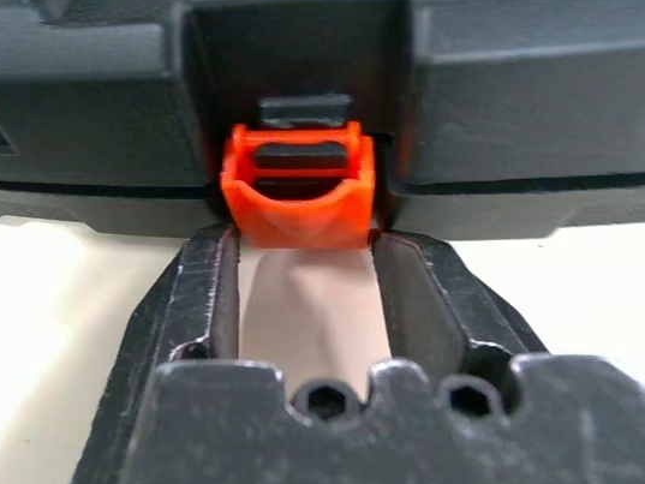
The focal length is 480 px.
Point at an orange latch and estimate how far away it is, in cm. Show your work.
Location: (297, 186)
Edge pixels: (221, 185), (374, 185)
Apparent size = 374 - 221 = 153 px
Real size: about 2.6 cm
Distance from the camera = focal length * real size / apparent size = 480 * 2.6 / 153 = 8.2 cm
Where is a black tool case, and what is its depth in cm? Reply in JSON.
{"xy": [78, 77], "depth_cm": 6.9}
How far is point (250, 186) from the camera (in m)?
0.085
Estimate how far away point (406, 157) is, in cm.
7.6
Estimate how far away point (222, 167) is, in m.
0.084
